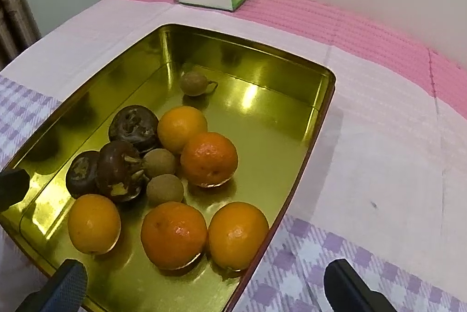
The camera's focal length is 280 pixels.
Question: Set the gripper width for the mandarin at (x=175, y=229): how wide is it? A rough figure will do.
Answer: 38 millimetres

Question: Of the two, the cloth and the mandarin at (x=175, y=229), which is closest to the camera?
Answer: the mandarin

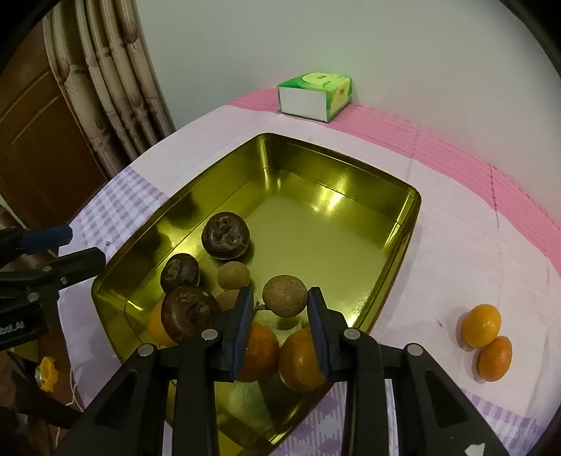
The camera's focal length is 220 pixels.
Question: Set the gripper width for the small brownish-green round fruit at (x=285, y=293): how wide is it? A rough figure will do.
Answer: 25 millimetres

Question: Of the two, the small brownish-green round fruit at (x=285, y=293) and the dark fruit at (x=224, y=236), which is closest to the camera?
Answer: the small brownish-green round fruit

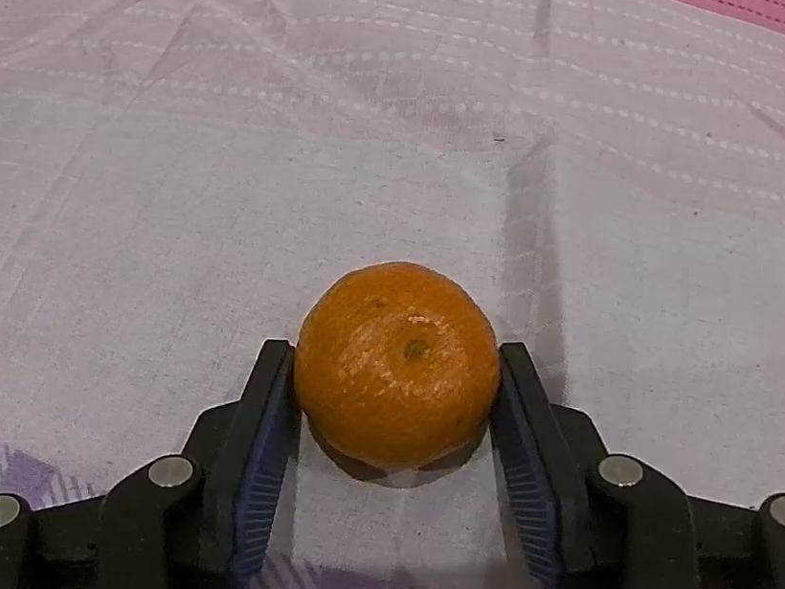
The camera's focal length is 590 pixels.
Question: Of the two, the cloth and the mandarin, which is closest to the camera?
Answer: the mandarin

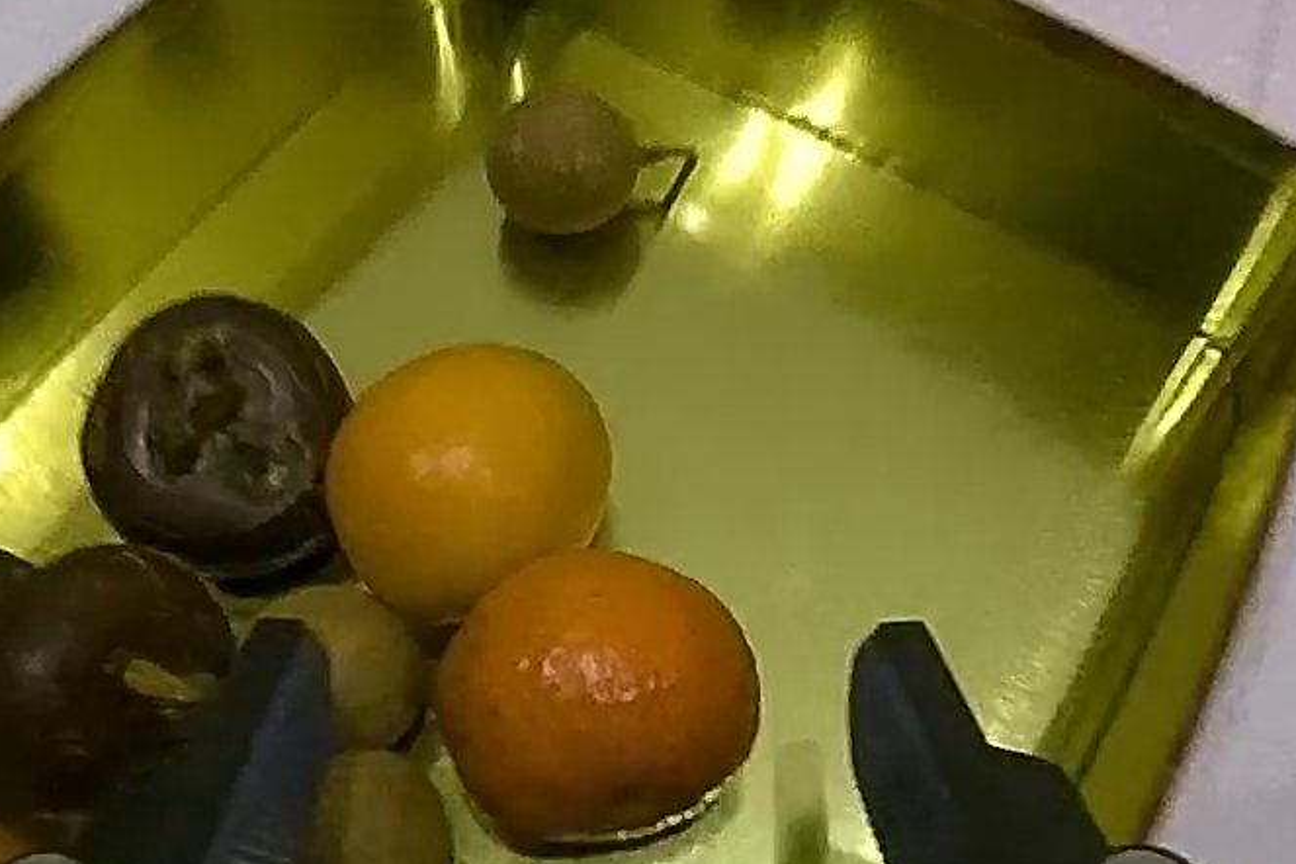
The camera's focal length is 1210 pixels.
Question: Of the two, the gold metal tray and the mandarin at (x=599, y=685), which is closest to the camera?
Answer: the mandarin

